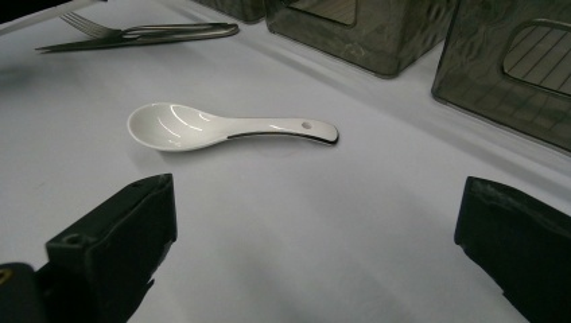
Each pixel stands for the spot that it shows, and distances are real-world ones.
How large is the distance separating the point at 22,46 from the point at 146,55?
185 mm

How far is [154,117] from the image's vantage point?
19.7cm

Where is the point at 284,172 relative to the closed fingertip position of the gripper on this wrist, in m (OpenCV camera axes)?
(-0.009, 0.000, 0.060)

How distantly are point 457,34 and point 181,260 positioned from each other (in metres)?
0.194

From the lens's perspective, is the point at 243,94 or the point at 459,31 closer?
the point at 459,31

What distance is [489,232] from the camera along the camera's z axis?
74 millimetres

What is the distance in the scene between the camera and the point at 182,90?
245mm

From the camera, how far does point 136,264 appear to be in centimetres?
6.4

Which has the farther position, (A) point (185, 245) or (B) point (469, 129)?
(B) point (469, 129)

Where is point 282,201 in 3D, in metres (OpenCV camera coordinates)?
(-0.002, 0.022, 0.160)

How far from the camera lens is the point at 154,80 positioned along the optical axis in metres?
0.264

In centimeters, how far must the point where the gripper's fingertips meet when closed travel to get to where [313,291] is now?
5.2

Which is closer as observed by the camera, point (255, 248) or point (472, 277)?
point (472, 277)

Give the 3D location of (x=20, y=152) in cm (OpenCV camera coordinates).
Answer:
(-20.2, -0.7, 22.2)

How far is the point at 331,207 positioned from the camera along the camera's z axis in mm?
152

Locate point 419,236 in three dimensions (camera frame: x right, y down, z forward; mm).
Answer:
(62, 35, 135)

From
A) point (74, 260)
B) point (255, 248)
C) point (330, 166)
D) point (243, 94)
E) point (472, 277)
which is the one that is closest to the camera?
point (74, 260)

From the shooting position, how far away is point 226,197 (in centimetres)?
16.7

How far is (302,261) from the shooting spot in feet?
0.446

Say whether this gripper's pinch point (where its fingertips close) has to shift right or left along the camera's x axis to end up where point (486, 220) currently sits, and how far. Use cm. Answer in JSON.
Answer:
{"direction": "right", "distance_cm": 4.3}

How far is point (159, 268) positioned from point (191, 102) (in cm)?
13.4

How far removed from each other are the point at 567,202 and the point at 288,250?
0.131 metres

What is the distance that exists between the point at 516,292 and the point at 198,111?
0.188 meters

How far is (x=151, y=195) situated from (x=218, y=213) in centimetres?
9.5

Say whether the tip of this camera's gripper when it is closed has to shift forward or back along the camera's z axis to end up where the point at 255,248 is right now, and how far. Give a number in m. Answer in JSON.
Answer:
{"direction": "forward", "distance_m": 0.032}

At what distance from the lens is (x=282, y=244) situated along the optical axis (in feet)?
0.470

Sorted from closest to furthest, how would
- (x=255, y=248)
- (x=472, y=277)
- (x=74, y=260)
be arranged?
(x=74, y=260)
(x=472, y=277)
(x=255, y=248)
